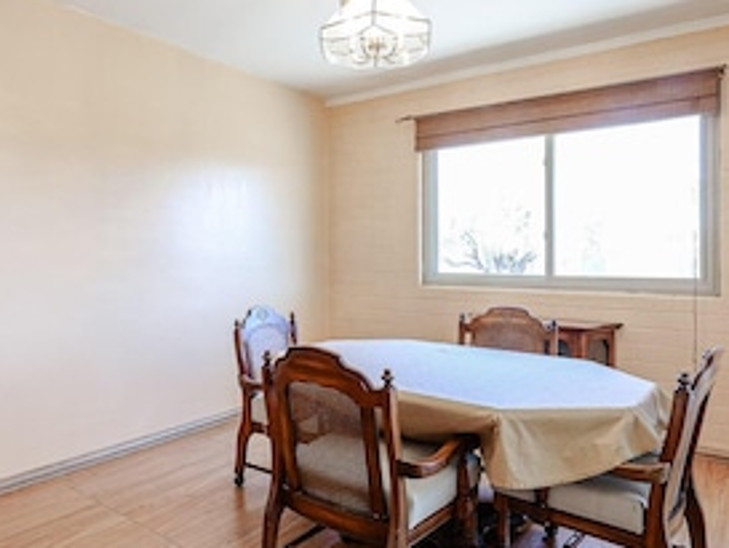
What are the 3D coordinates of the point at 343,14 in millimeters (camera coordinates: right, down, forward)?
(-98, -969, 2222)

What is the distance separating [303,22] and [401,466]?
8.62 feet

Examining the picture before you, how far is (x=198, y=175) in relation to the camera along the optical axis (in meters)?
3.90

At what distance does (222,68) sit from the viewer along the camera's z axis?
4.07 metres

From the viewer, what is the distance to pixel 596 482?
2003 millimetres

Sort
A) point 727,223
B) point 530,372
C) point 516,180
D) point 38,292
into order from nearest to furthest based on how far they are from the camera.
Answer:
1. point 530,372
2. point 38,292
3. point 727,223
4. point 516,180

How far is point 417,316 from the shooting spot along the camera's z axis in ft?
15.2

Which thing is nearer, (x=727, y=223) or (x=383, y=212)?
(x=727, y=223)

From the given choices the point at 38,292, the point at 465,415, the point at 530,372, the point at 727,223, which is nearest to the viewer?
the point at 465,415

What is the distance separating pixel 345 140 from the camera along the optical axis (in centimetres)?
498

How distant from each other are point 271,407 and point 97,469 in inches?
69.6

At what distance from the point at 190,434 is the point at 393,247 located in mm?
2062

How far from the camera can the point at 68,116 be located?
3.10 meters

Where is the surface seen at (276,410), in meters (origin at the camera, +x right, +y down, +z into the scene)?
(-0.32, 0.46, 2.02)

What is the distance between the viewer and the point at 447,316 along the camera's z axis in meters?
4.50

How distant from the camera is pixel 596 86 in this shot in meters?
3.87

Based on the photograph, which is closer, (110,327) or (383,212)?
(110,327)

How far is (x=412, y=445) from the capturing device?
2.34 meters

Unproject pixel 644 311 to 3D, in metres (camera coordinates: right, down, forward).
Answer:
(1.63, 0.22, 3.76)

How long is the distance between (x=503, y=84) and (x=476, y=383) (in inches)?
103

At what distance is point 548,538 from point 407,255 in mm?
2525

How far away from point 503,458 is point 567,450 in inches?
8.4
